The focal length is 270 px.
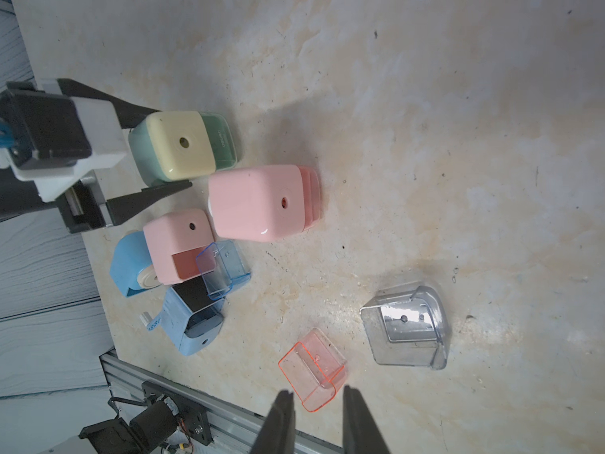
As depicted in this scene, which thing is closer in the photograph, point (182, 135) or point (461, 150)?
point (461, 150)

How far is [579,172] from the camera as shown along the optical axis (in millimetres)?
152

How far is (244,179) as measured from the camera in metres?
0.205

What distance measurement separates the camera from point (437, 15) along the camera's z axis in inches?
7.14

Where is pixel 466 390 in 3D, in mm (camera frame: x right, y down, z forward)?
(138, 128, 210)

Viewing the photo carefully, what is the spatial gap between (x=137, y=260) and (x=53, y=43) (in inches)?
16.14

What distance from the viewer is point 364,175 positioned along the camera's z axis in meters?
0.229

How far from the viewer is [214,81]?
1.016 ft

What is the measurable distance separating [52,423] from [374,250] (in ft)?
2.861

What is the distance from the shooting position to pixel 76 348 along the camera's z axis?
64.8 centimetres

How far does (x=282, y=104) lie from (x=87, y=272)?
0.637 meters

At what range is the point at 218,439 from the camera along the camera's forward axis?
443 mm

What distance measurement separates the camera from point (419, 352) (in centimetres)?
21.4

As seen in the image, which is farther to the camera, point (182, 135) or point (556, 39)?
point (182, 135)

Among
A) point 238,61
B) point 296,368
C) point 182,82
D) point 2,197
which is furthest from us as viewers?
point 182,82

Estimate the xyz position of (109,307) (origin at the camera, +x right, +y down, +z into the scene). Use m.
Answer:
(-0.417, 0.165, 0.606)

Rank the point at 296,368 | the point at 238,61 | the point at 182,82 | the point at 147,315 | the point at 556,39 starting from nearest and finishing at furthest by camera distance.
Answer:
the point at 556,39 < the point at 238,61 < the point at 296,368 < the point at 182,82 < the point at 147,315

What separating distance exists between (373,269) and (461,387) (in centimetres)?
11.7

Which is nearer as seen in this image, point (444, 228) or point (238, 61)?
point (444, 228)

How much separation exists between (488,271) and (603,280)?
0.061 meters

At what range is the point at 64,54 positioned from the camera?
0.493 meters

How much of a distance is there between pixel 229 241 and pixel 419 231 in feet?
0.736

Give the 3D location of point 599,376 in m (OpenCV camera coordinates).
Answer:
(0.197, 0.092, 0.160)
